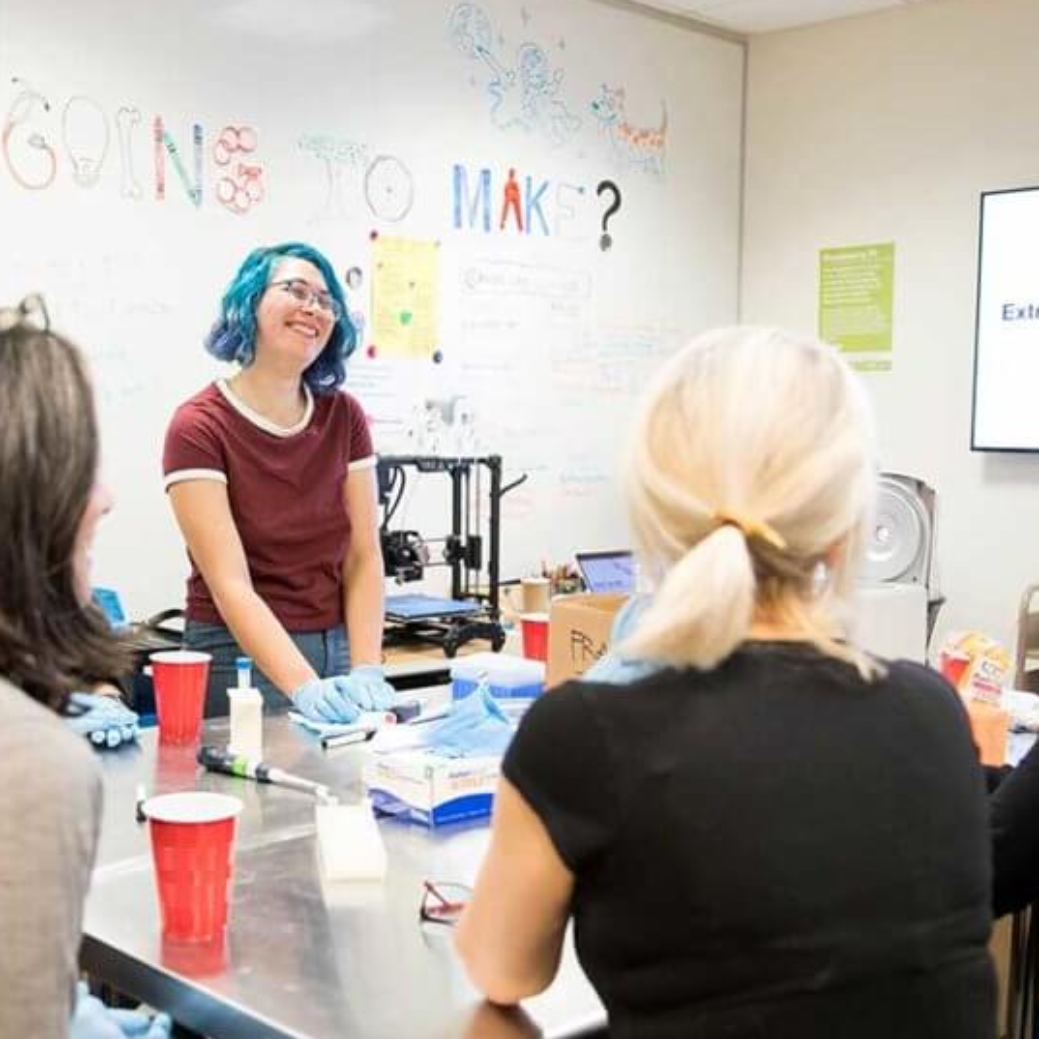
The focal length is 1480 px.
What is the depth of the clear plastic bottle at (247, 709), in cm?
204.5
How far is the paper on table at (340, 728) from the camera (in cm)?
219.0
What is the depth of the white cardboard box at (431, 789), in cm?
177.8
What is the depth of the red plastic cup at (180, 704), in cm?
215.4
